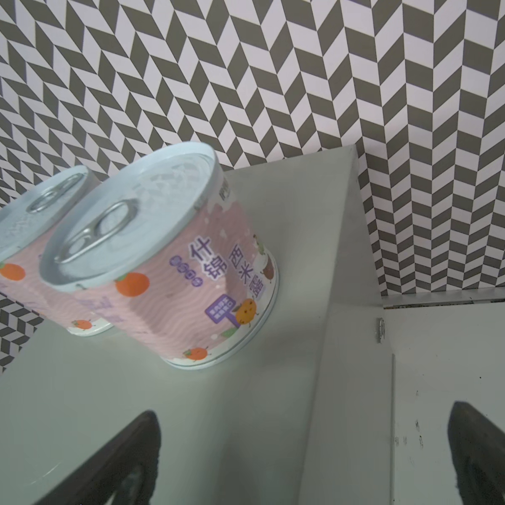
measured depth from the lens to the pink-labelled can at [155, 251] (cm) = 9
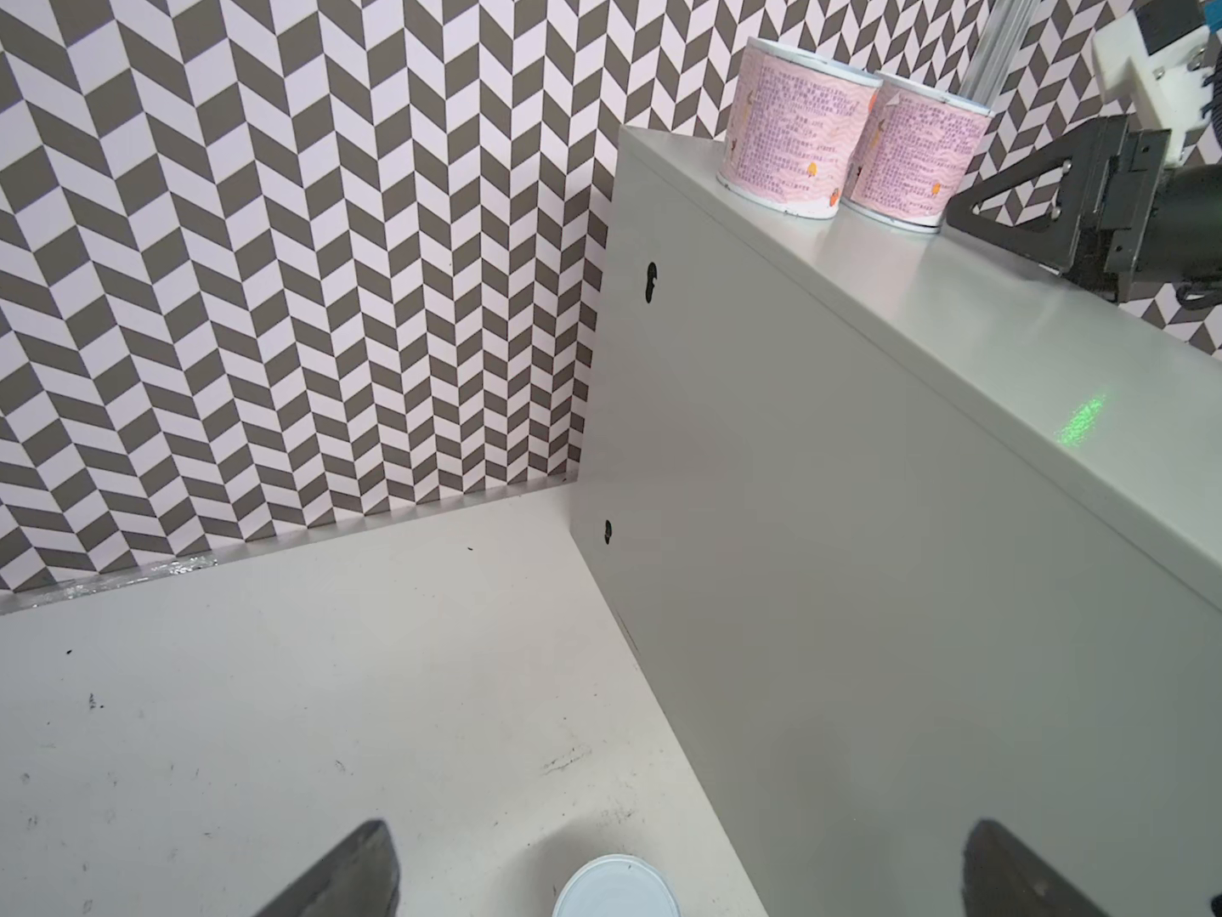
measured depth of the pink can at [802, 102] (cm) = 28
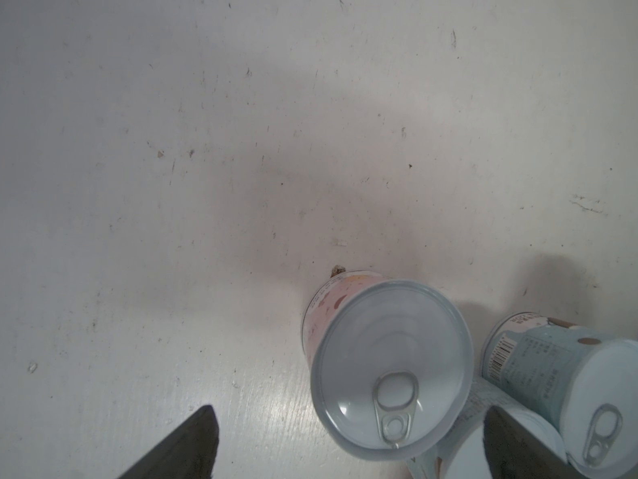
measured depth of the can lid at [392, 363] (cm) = 12
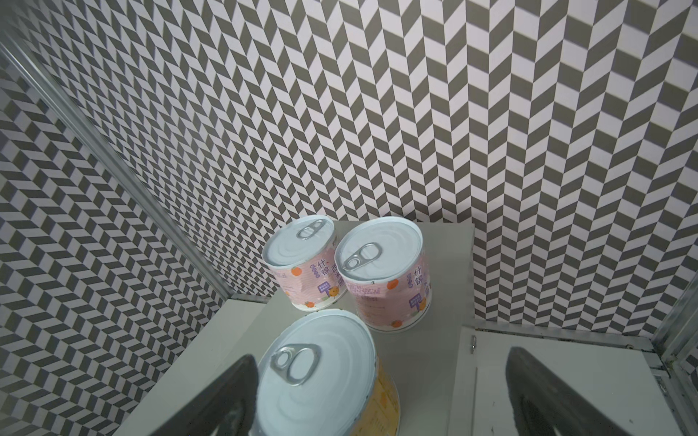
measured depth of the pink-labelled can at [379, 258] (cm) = 19
